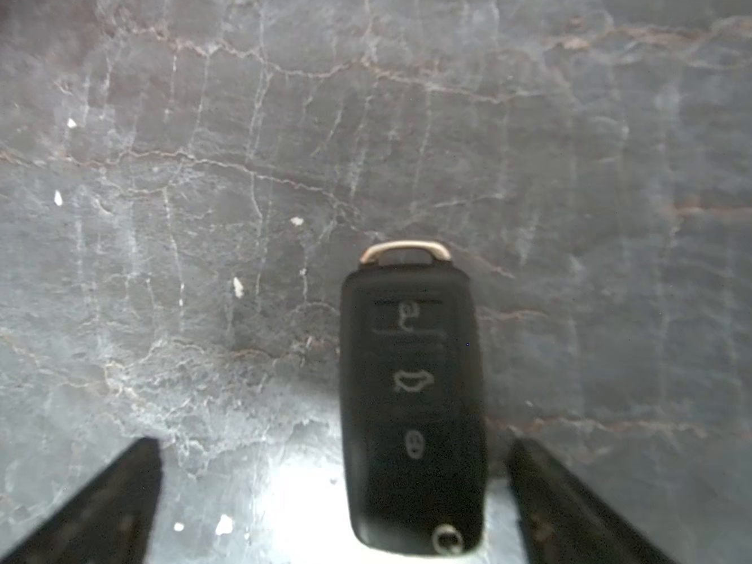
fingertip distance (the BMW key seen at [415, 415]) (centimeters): 2.5
